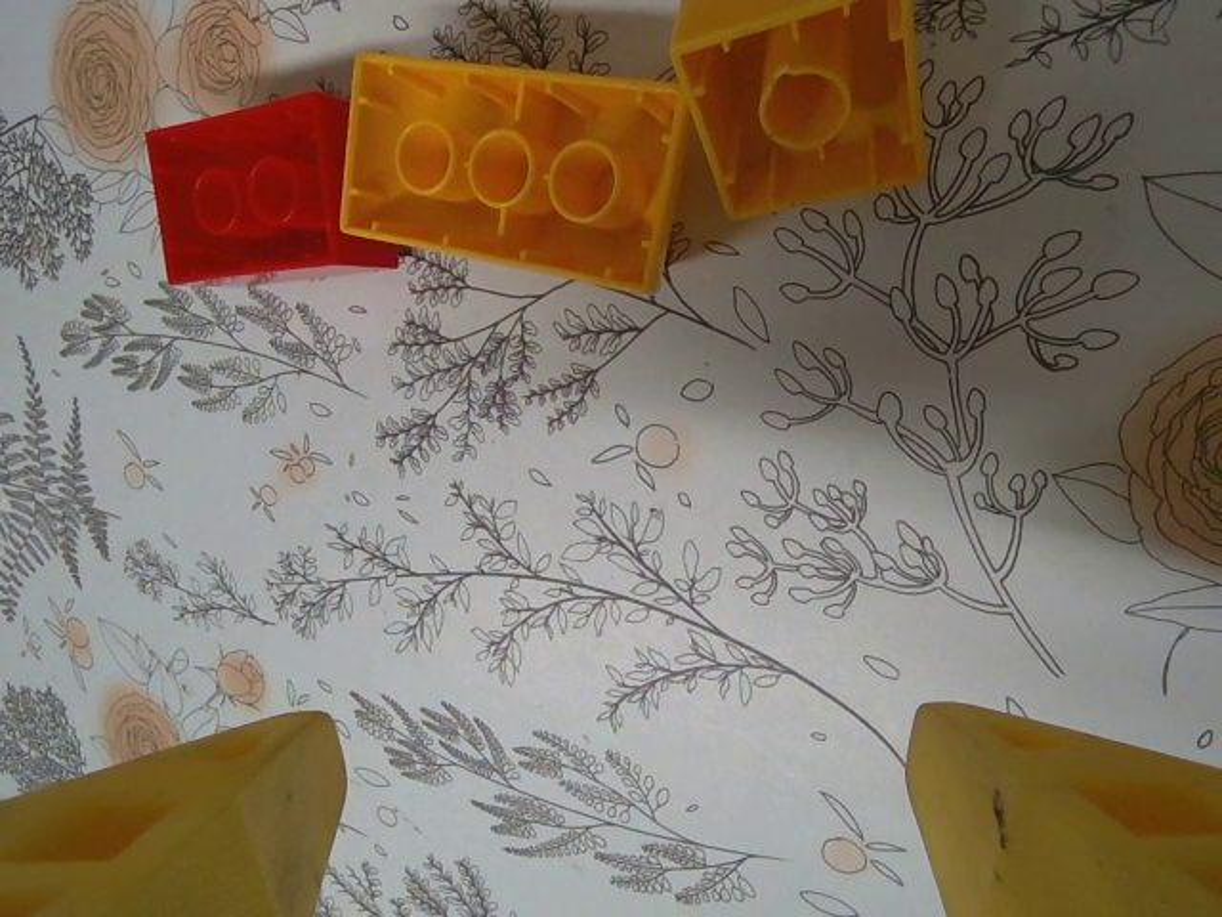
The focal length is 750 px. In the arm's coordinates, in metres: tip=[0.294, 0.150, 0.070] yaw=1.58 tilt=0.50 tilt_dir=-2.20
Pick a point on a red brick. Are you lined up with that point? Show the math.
Red brick: pixel (258, 191)
Spot straight below the gripper: (742, 596)
Gap right in the image ≈ -0.092 m
Gap up in the image ≈ 0.082 m
Image right, in the arm's axes = (cos(yaw), sin(yaw)) = (cos(1.58), sin(1.58)) = (-0.009, 1.000)
Image up, in the arm's axes = (-sin(yaw), cos(yaw)) = (-1.000, -0.009)
Move = gap right × image right + gap up × image up = -0.092 × (-0.009, 1.000) + 0.082 × (-1.000, -0.009) = (-0.081, -0.093) m
Target = tip + move = (0.294, 0.150) + (-0.081, -0.093) = (0.213, 0.057) m
Distance to move = √((-0.081)² + (-0.093)²) = 0.123 m
Lined up (within 0.02 m)? 0.123 ≥ 0.02, so no
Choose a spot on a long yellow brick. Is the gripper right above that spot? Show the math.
Long yellow brick: pixel (512, 174)
Spot straight below the gripper: (742, 596)
Gap right in the image ≈ -0.035 m
Gap up in the image ≈ 0.079 m
Image right, in the arm's axes = (cos(yaw), sin(yaw)) = (cos(1.58), sin(1.58)) = (-0.009, 1.000)
Image up, in the arm's axes = (-sin(yaw), cos(yaw)) = (-1.000, -0.009)
Move = gap right × image right + gap up × image up = -0.035 × (-0.009, 1.000) + 0.079 × (-1.000, -0.009) = (-0.079, -0.036) m
Target = tip + move = (0.294, 0.150) + (-0.079, -0.036) = (0.215, 0.114) m
Distance to move = √((-0.079)² + (-0.036)²) = 0.087 m
Lined up (within 0.02 m)? 0.087 ≥ 0.02, so no
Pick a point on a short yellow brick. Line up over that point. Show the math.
Short yellow brick: pixel (804, 96)
Spot straight below the gripper: (742, 596)
Gap right in the image ≈ 0.014 m
Gap up in the image ≈ 0.086 m
Image right, in the arm's axes = (cos(yaw), sin(yaw)) = (cos(1.58), sin(1.58)) = (-0.009, 1.000)
Image up, in the arm's axes = (-sin(yaw), cos(yaw)) = (-1.000, -0.009)
Move = gap right × image right + gap up × image up = 0.014 × (-0.009, 1.000) + 0.086 × (-1.000, -0.009) = (-0.086, 0.013) m
Target = tip + move = (0.294, 0.150) + (-0.086, 0.013) = (0.208, 0.163) m
Distance to move = √((-0.086)² + 0.013²) = 0.087 m
Lined up to begin with (within 0.02 m)? 0.087 ≥ 0.02, so no
